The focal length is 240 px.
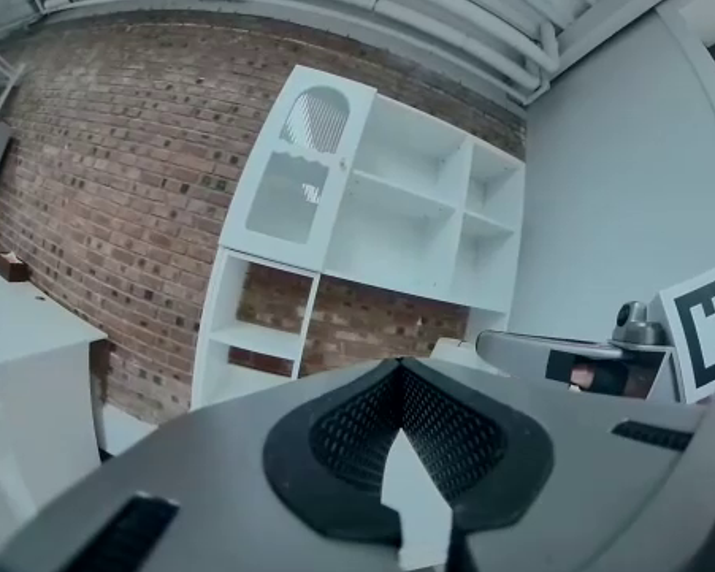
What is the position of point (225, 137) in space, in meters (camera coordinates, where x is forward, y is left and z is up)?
(0.883, 0.606, 0.631)

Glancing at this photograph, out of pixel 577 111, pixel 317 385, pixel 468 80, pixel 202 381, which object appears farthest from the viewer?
pixel 468 80

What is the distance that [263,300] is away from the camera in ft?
3.121

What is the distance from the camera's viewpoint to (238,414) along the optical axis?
0.074 m

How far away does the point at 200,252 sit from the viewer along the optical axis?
2.974ft

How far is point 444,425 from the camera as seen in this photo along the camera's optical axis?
0.082 meters

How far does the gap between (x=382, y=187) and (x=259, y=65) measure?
0.979 meters

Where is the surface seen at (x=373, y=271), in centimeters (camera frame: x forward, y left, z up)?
(94.1, -6.2, 5.5)

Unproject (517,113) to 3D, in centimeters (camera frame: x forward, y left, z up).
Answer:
(112.4, -106.2, 114.8)

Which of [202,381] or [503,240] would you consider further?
[503,240]

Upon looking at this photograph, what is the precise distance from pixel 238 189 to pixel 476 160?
0.926 m

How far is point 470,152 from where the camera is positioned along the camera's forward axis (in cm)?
74.3

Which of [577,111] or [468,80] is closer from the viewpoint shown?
[577,111]

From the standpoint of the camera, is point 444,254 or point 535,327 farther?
point 535,327

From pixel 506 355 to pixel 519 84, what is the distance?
1.707m

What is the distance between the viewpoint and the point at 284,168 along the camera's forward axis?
64.0 cm

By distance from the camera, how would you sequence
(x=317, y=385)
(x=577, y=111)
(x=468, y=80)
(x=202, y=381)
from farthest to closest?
(x=468, y=80) > (x=577, y=111) > (x=202, y=381) > (x=317, y=385)

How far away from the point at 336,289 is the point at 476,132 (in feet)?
3.801

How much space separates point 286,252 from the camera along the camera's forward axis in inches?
25.78

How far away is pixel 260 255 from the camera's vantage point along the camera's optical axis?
2.130ft

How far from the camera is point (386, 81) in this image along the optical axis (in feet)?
3.195

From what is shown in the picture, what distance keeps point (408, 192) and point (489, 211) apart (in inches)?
20.66

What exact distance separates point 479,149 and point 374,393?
102.0cm
